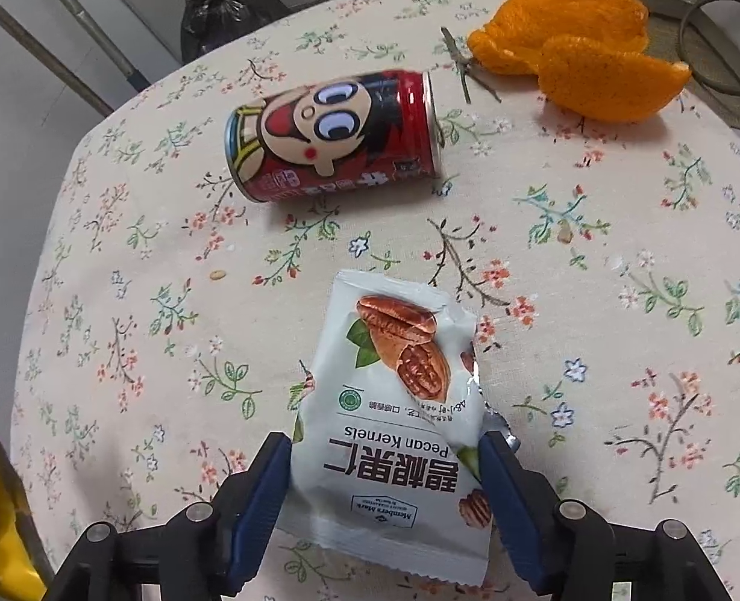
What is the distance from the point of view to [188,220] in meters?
0.196

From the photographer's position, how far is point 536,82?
167mm

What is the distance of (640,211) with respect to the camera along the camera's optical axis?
13.3cm

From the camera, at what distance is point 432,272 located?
0.491ft

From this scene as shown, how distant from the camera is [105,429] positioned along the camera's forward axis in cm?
17.7

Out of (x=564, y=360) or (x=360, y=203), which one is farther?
(x=360, y=203)

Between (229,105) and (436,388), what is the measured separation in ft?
0.748

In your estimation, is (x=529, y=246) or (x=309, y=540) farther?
(x=529, y=246)

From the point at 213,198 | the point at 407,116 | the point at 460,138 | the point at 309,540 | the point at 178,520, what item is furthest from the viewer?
the point at 213,198

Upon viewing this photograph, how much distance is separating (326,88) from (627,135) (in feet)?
0.491

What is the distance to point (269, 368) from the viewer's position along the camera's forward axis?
15.7cm

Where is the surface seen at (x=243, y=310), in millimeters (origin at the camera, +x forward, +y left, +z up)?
(169, 60, -4)

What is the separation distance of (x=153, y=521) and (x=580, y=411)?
0.217 m

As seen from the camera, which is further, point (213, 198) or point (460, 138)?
point (213, 198)

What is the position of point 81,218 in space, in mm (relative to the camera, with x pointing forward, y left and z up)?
(233, 237, 75)

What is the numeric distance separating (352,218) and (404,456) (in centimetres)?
10.7

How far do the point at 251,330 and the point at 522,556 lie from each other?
142 mm

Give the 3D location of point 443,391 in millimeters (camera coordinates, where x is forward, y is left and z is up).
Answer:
(113, -23, -28)

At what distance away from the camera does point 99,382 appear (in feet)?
0.615

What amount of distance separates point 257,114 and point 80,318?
19.5cm

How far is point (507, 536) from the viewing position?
0.072 meters

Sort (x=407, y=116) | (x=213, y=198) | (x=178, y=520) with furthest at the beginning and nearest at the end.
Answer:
(x=213, y=198) → (x=407, y=116) → (x=178, y=520)

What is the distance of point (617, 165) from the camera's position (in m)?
0.142
